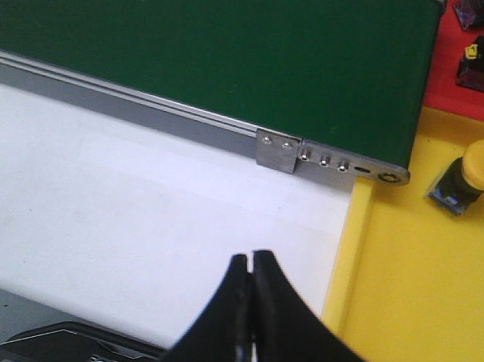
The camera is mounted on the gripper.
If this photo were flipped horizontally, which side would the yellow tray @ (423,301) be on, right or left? Left.
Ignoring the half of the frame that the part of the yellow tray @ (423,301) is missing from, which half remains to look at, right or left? Right.
